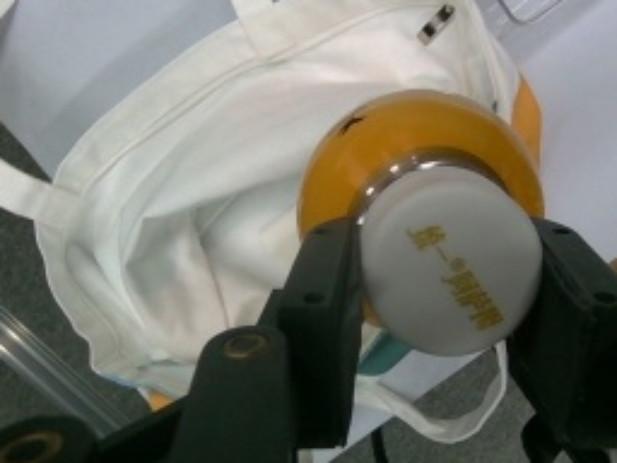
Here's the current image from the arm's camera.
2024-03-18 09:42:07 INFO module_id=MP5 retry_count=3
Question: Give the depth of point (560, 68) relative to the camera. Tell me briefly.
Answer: Depth: 34.8 cm.

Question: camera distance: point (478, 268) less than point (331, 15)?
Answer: yep

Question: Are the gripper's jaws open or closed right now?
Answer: Partly open, closed around a bottle

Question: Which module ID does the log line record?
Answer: MP5

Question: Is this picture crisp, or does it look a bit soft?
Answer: It looks a bit soft and grainy, though the main shapes are still easy to make out.

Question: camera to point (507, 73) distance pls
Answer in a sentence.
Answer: It's about 28.9 cm away.

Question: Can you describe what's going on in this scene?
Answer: A black gripper is holding an orange bottle with a pale lid that has gold Chinese characters on it. Beneath it is an open white fabric bag with handles, resting on a pale surface. Some dark grey flooring or fabric and clear plastic edges show around the sides.

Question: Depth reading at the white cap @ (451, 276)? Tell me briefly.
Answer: 8.7 cm.

